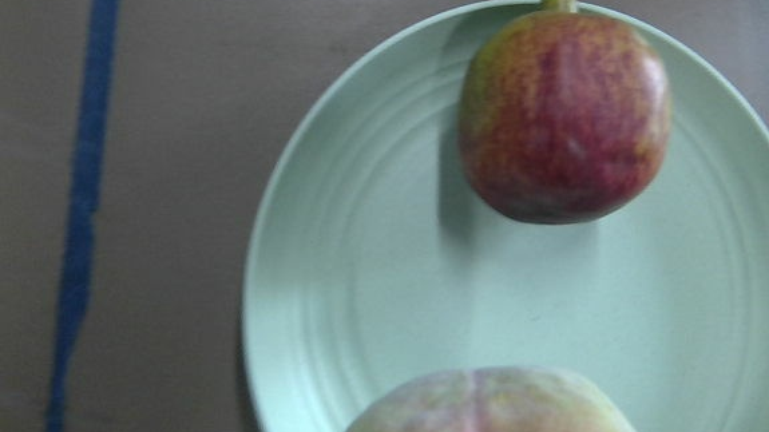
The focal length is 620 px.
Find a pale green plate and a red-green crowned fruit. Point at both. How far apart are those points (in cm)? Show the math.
Pale green plate: at (682, 300), depth ~ 26.4 cm
Red-green crowned fruit: at (566, 110), depth ~ 19.5 cm
Difference in the image plane ~ 10.1 cm
Depth difference = 26.4 - 19.5 = 6.9 cm
Distance = sqrt(difference in the image plane**2 + depth difference**2) = sqrt(10.1**2 + 6.9**2) = 12.2 cm
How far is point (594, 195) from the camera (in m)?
0.203
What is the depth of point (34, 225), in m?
0.222
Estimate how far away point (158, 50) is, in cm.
24.3
